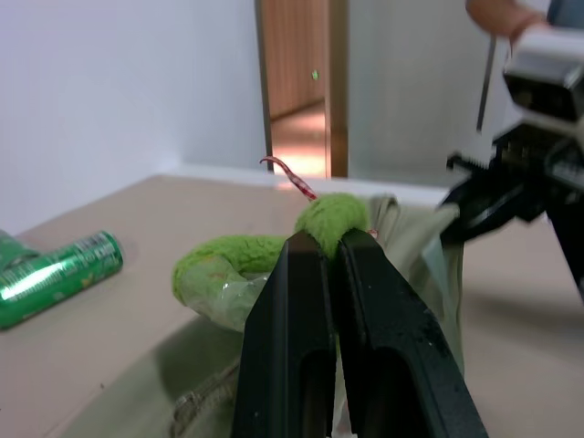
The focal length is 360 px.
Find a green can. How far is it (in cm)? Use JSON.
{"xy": [47, 278], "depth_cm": 37.7}
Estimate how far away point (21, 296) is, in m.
0.358
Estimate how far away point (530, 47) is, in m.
0.199
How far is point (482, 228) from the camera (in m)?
0.203
